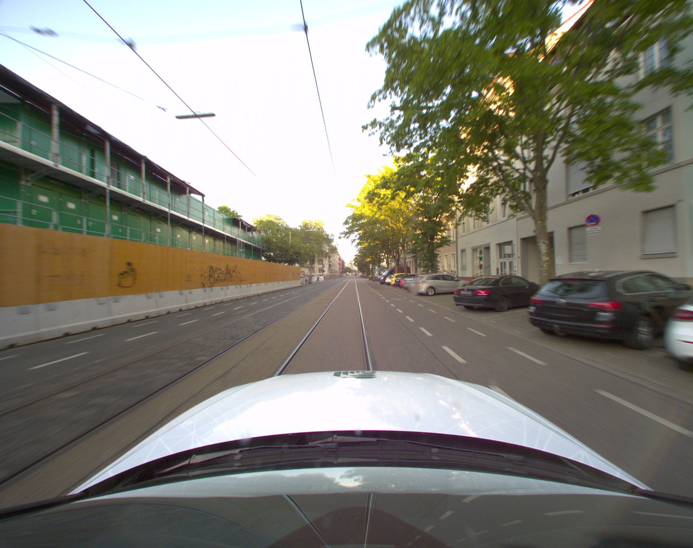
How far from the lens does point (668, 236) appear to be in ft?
29.1

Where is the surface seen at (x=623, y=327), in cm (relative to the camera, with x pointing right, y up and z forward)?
(503, -100, 479)

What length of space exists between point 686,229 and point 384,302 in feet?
36.6

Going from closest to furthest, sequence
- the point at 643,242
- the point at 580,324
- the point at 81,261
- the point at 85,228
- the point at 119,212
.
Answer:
1. the point at 580,324
2. the point at 81,261
3. the point at 643,242
4. the point at 85,228
5. the point at 119,212

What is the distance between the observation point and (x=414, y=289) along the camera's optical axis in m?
18.1

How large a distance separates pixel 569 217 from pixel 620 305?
33.6ft

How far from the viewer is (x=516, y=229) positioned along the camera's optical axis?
16814mm

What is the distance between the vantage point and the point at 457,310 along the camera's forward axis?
10.8m

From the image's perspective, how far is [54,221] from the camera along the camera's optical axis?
11.4 m

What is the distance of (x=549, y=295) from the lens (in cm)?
577

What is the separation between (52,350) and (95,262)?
3530 mm

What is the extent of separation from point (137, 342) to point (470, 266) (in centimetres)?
2414

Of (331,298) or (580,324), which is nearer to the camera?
(580,324)

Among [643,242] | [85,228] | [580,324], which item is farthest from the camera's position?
[85,228]

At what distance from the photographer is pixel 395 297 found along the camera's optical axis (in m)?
16.9

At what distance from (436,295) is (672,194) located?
36.8 feet

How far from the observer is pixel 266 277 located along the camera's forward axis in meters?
25.1

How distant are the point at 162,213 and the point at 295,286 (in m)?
20.3

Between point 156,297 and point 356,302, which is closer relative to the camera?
point 156,297

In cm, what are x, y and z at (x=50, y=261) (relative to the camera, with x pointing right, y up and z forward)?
(-833, 31, 718)

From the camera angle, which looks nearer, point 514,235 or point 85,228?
point 85,228

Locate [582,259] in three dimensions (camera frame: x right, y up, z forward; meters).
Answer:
(10.79, 0.60, 12.08)

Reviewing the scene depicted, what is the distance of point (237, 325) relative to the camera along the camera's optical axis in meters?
8.38
